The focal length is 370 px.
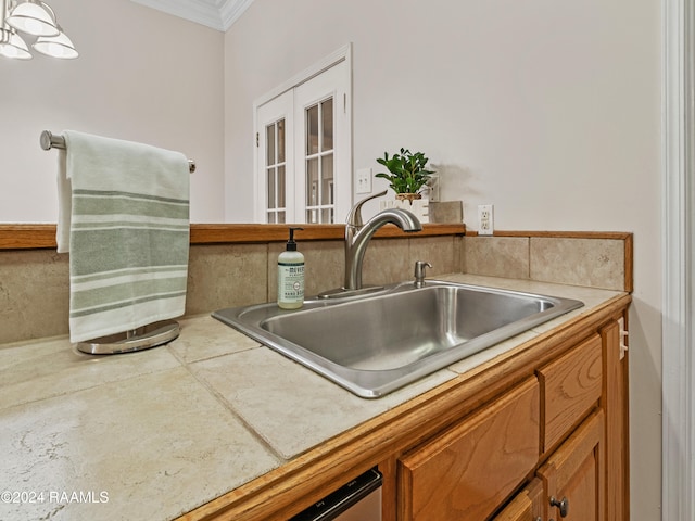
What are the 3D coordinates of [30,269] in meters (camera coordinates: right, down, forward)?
(-0.53, 0.02, 0.62)

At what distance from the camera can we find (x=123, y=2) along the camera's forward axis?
262cm

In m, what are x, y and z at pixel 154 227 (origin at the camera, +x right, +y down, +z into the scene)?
(-0.33, -0.06, 0.64)

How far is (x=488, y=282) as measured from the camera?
3.94ft

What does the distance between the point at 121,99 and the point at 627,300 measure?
3.10 m

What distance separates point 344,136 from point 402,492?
75.0 inches

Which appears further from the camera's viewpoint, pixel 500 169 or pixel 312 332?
pixel 500 169

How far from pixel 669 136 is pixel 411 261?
0.75 metres

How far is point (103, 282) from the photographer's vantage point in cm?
57

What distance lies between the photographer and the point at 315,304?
2.86 ft

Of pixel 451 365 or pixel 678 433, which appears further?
pixel 678 433

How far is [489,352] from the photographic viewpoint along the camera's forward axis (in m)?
0.54

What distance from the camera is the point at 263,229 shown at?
872mm

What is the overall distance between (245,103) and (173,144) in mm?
643

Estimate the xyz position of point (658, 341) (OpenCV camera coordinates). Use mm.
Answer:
(849, 221, 1019)

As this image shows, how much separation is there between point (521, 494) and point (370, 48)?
1.90 m

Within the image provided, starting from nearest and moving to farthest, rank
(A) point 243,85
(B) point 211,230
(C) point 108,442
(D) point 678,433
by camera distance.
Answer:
(C) point 108,442 < (B) point 211,230 < (D) point 678,433 < (A) point 243,85

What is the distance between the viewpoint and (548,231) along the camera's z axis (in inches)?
47.6

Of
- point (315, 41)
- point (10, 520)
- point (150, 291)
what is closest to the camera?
point (10, 520)

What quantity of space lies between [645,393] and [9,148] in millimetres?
3312

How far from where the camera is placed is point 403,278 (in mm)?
1220

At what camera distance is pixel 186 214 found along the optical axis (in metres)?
0.69
